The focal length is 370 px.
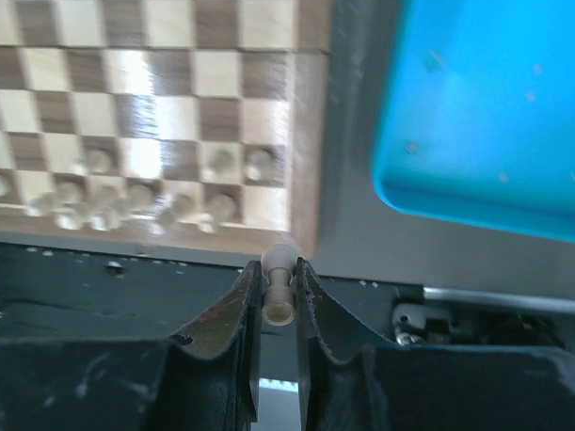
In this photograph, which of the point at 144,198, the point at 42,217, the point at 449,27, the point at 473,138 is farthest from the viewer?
the point at 42,217

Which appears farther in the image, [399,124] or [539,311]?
[539,311]

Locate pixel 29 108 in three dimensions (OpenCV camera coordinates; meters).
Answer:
(-0.187, -0.077, 0.266)

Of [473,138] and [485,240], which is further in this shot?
[485,240]

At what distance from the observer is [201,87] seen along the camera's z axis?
0.24m

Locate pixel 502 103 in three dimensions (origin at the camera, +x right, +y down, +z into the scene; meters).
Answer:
(0.141, -0.073, 0.239)

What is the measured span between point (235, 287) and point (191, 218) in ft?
0.58

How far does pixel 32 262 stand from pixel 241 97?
0.27 meters

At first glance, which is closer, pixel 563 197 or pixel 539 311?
pixel 563 197

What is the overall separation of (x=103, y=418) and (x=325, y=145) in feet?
0.82

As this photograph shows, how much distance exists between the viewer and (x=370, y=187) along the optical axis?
0.28 metres

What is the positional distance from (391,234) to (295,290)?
0.545 feet

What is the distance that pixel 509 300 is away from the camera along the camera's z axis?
29.0 centimetres

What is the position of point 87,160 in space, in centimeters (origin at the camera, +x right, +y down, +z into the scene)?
(-14.3, -3.9, 26.4)

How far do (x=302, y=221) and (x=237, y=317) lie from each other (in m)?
0.18

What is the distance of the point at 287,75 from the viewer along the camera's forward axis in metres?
0.23

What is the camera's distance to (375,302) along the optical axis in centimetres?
30.8

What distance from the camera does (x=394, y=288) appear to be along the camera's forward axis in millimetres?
302

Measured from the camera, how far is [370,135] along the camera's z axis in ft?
0.85

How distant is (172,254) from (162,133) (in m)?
0.11

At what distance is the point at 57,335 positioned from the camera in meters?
0.37

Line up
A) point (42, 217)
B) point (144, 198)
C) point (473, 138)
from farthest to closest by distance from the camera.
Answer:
1. point (42, 217)
2. point (144, 198)
3. point (473, 138)

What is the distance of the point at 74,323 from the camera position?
36.2 cm
